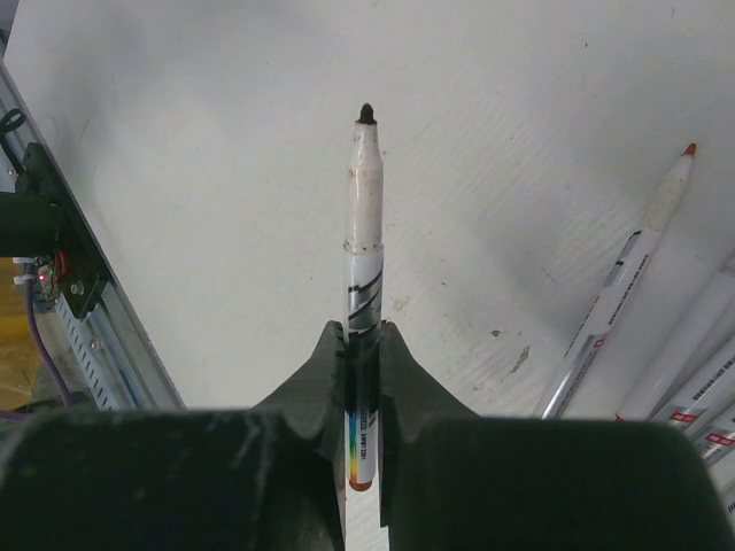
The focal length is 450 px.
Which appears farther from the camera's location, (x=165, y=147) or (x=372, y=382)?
(x=165, y=147)

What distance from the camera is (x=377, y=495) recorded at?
9.98 inches

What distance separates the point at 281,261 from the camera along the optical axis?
0.937 feet

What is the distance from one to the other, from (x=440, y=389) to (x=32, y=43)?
59.4 centimetres

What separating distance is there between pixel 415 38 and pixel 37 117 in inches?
17.89

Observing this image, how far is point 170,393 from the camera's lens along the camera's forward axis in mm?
364

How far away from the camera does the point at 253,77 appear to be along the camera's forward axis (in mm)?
292

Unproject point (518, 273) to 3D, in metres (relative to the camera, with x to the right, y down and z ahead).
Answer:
(0.068, -0.002, 0.204)

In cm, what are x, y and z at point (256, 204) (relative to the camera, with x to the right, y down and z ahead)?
(-7.5, -4.9, 29.6)

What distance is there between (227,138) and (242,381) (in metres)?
0.170

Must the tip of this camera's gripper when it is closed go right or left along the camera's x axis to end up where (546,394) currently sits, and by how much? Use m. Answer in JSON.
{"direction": "right", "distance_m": 0.081}

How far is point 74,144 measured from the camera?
0.431 m

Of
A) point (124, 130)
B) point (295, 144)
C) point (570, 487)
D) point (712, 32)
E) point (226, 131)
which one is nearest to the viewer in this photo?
point (570, 487)

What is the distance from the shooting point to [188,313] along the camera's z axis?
0.342 m

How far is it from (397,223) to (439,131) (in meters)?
0.051

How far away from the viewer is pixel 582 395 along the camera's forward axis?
192 mm

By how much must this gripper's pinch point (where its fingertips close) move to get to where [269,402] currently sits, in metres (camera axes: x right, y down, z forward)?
(-0.017, 0.005, -0.067)

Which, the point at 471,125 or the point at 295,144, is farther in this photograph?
the point at 295,144

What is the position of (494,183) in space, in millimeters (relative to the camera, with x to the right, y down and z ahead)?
(58, -45, 208)

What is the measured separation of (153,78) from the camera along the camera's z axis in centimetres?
35.4

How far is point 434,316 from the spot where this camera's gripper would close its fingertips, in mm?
87

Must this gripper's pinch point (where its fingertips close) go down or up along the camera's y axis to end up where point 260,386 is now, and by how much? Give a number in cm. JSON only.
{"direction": "down", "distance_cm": 5.5}

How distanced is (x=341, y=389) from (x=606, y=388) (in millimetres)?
146

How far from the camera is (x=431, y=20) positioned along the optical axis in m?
0.222

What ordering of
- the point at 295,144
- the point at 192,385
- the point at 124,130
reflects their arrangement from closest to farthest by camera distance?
the point at 295,144 → the point at 192,385 → the point at 124,130

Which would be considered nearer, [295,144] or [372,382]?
[372,382]

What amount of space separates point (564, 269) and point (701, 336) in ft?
0.179
